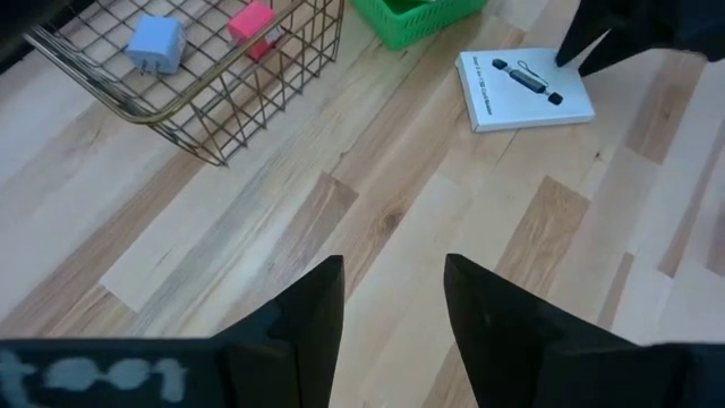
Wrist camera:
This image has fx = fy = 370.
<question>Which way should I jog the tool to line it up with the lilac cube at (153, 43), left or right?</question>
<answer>left</answer>
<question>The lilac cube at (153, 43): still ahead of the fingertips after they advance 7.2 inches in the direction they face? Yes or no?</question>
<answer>yes</answer>
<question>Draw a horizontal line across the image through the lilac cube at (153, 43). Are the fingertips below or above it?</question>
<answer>below</answer>
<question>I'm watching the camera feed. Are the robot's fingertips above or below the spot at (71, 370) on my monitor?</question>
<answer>above</answer>
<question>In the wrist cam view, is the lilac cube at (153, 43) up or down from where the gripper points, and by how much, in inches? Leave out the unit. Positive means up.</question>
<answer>+3</answer>
